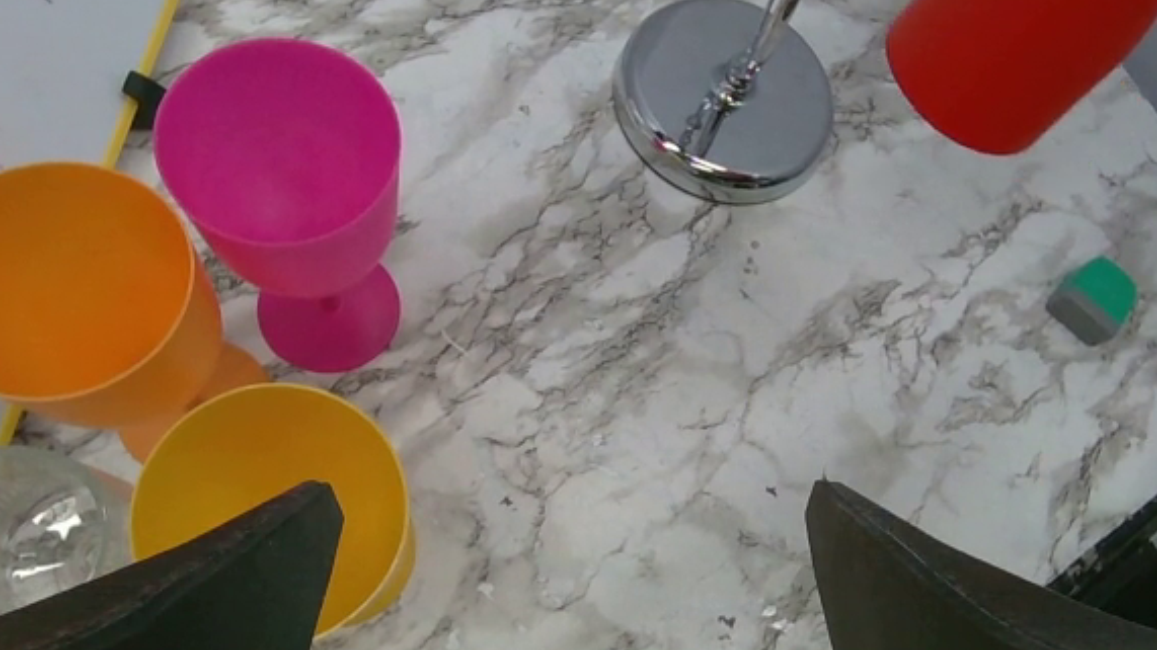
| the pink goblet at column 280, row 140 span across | 7.7 cm |
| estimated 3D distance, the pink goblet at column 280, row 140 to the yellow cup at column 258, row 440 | 12.9 cm |
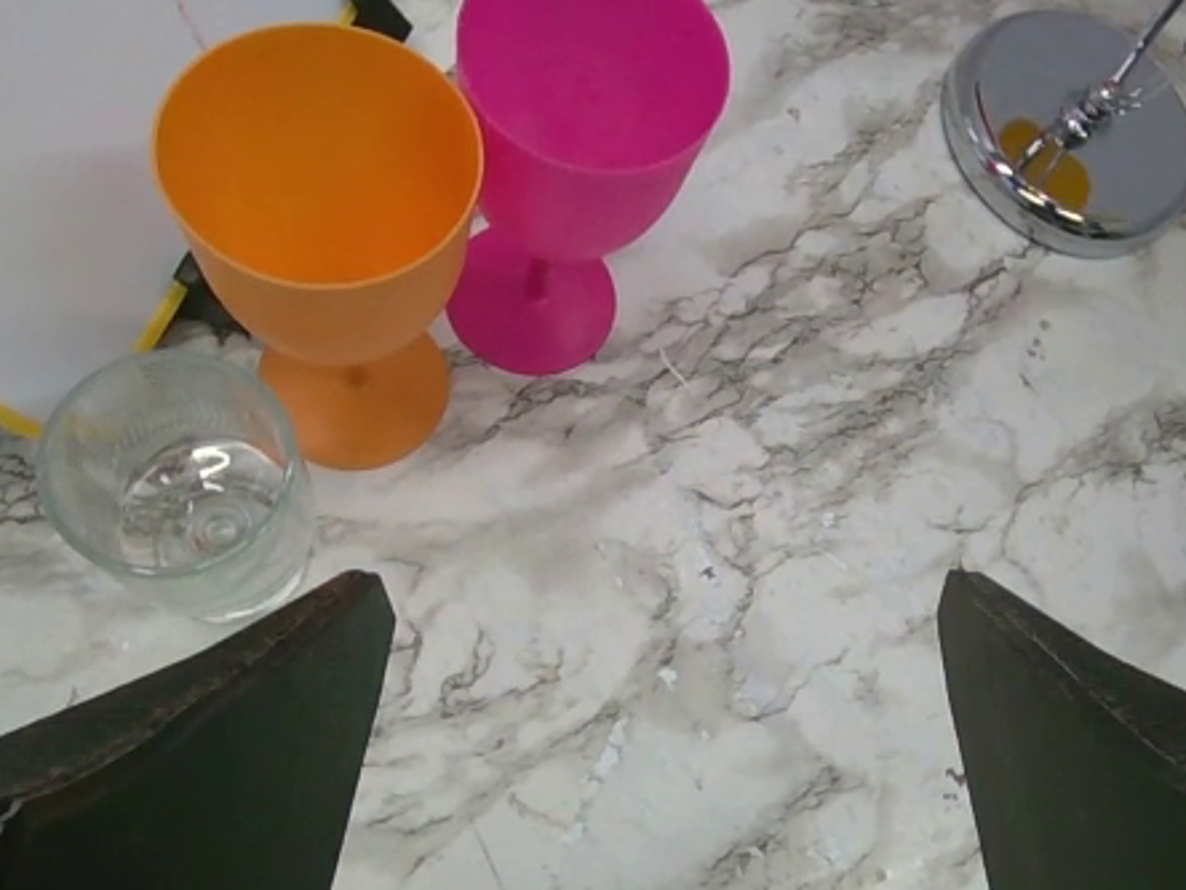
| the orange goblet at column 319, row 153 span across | 8.0 cm |
